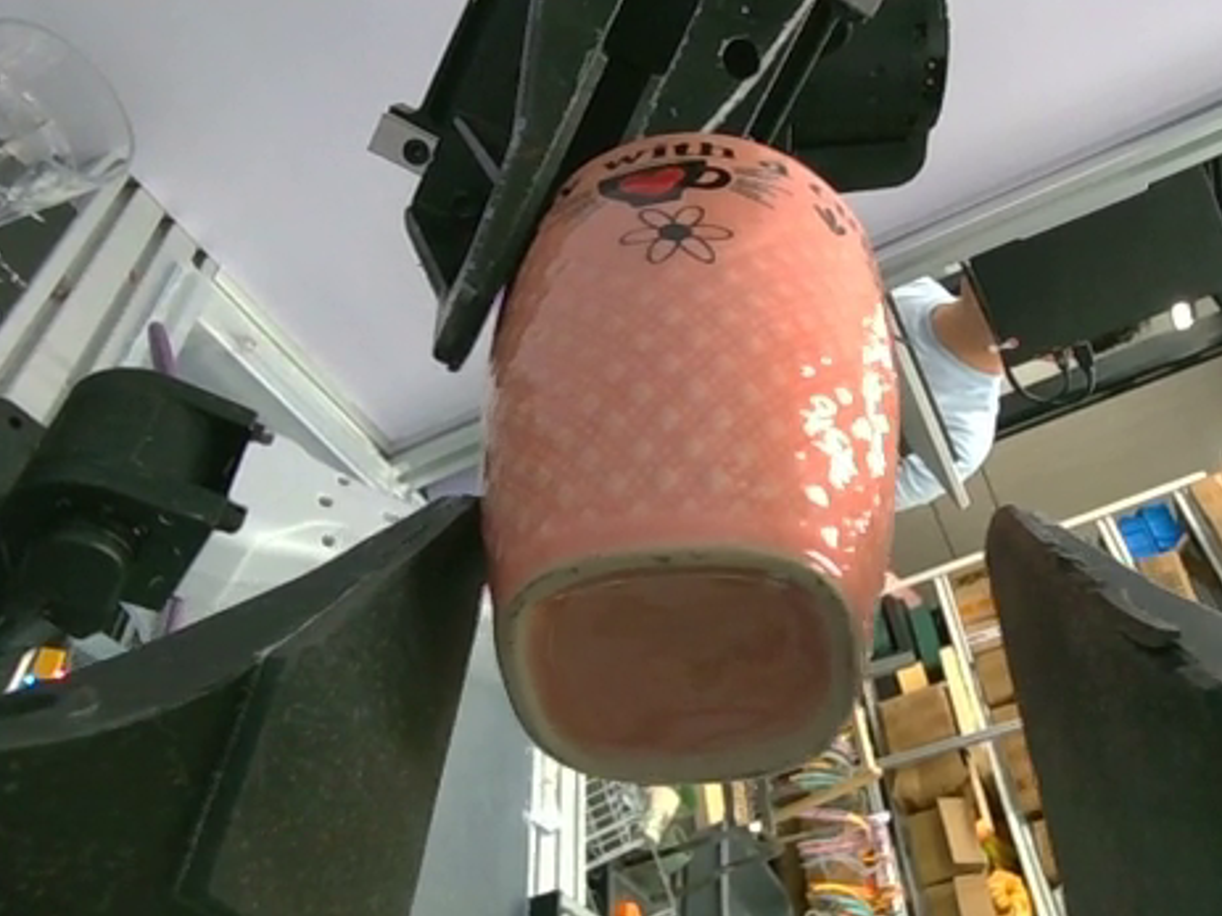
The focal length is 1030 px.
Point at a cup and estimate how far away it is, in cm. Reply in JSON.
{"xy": [698, 399], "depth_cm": 12.6}
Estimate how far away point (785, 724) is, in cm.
13.0
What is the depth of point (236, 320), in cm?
69.8
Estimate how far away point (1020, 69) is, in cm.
67.9
